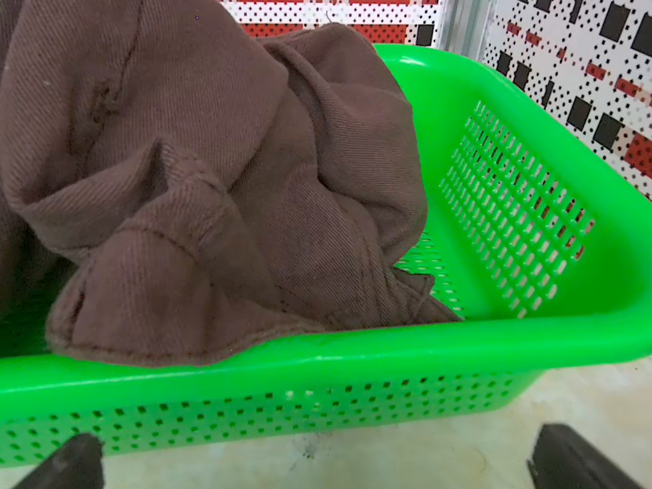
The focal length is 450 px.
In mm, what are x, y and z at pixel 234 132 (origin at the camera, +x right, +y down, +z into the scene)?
(-38, -44, 182)

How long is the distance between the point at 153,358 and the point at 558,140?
0.23 metres

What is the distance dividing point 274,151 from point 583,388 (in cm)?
20.6

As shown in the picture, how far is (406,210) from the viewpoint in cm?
25.7

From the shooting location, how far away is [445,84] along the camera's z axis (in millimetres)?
330

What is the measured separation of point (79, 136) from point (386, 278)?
155 millimetres

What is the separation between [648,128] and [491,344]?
0.877ft

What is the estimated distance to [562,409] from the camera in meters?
0.25

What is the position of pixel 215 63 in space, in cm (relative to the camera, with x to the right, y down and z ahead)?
(-4.6, -7.0, 18.0)

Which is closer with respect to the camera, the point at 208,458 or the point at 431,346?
the point at 431,346

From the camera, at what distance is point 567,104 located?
15.07 inches

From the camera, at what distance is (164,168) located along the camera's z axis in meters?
0.14

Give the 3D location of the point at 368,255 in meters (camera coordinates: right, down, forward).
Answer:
(0.021, 0.004, 0.232)

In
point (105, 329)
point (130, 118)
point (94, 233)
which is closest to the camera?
point (105, 329)

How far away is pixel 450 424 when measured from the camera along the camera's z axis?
0.23m

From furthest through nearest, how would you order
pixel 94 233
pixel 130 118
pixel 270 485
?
pixel 270 485 → pixel 130 118 → pixel 94 233

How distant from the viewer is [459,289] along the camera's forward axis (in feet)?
0.99

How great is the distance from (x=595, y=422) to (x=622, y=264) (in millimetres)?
89

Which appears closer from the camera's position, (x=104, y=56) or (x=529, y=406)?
(x=104, y=56)

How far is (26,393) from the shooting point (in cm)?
12.5

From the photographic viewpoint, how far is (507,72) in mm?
440

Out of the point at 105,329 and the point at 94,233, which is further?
the point at 94,233

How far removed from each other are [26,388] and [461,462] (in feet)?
0.61
